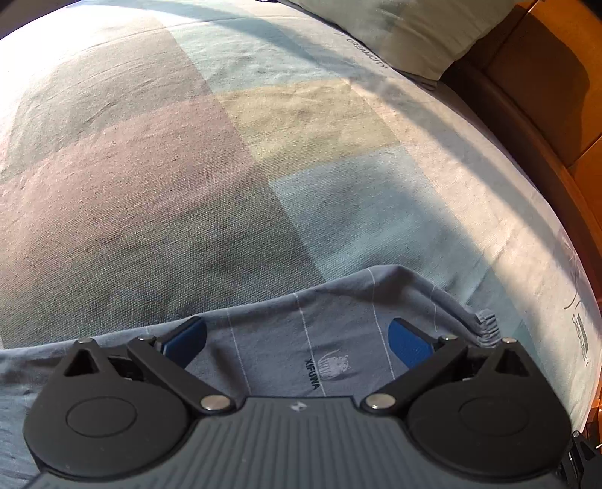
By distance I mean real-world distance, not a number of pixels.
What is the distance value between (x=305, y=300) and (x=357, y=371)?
5.7cm

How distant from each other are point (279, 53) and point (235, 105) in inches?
6.05

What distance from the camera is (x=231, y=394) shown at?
5.56 inches

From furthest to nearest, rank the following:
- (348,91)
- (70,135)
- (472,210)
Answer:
(348,91)
(472,210)
(70,135)

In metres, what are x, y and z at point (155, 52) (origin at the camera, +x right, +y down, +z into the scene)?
(-0.188, -0.265, 0.264)

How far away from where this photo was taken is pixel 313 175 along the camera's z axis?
22.6 cm

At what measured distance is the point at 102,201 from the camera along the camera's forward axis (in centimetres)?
16.8

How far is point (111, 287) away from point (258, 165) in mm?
143

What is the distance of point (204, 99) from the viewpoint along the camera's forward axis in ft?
0.775

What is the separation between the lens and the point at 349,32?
0.405 metres

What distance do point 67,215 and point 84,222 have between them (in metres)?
0.020

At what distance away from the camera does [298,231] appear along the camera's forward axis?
20.0 centimetres

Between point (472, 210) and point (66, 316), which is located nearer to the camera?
point (66, 316)

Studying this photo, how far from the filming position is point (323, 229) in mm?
206

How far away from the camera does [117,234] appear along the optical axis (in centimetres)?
16.2

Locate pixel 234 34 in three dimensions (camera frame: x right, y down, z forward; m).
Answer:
(-0.096, -0.333, 0.322)

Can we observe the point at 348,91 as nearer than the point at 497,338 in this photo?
No

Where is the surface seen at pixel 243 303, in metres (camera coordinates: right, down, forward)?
(-0.033, 0.031, 0.167)

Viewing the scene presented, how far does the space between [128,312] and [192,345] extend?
0.059 m

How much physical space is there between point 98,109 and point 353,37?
0.466m

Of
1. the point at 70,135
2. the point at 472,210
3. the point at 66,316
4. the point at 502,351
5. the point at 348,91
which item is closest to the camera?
the point at 502,351

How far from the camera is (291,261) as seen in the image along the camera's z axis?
18.8cm

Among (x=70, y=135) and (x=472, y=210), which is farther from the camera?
(x=472, y=210)
